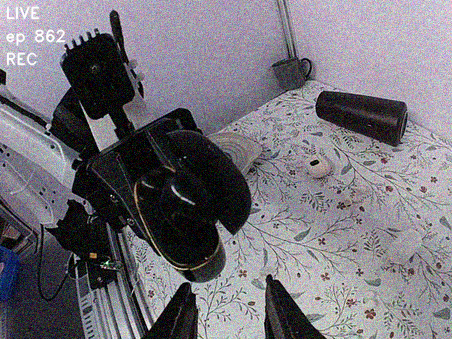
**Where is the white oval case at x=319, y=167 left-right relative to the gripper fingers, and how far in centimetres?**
right 18.1

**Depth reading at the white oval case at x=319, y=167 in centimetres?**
44.6

